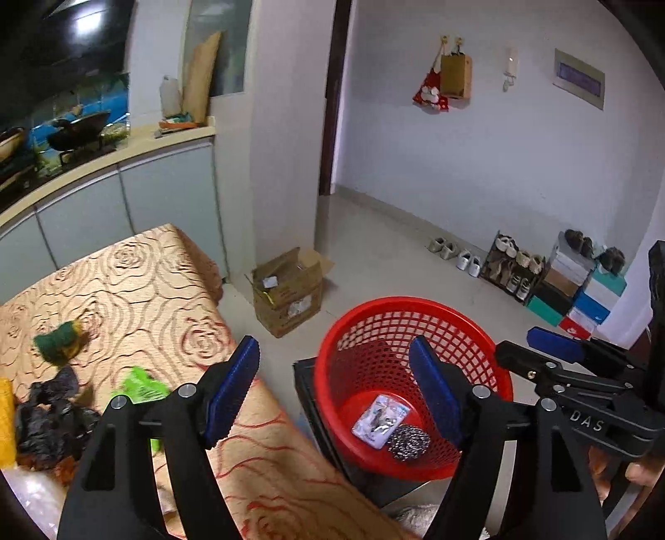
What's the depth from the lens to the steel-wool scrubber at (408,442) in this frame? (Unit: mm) 279 millimetres
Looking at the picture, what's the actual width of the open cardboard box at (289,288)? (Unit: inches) 15.0 inches
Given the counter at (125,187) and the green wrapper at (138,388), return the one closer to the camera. The green wrapper
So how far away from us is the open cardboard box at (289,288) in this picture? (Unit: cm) 94.1 centimetres
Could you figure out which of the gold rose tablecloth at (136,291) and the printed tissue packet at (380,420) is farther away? The printed tissue packet
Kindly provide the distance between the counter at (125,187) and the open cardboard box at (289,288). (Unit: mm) 727 millimetres
